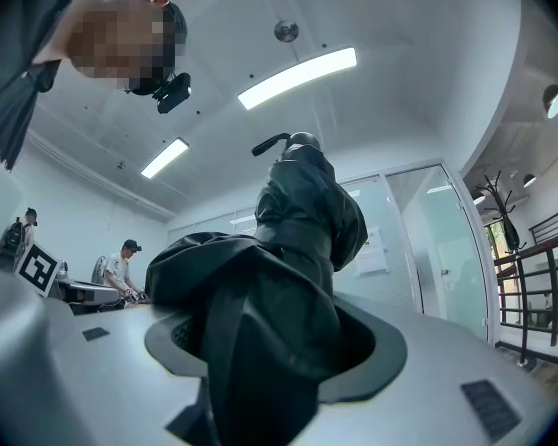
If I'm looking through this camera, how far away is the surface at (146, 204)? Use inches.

103.6

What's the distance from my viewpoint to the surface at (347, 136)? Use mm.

1998

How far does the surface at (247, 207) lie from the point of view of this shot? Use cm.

231.6

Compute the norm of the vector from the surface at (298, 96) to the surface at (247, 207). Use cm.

187.4

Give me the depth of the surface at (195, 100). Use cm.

173.9

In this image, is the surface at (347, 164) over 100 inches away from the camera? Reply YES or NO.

NO.

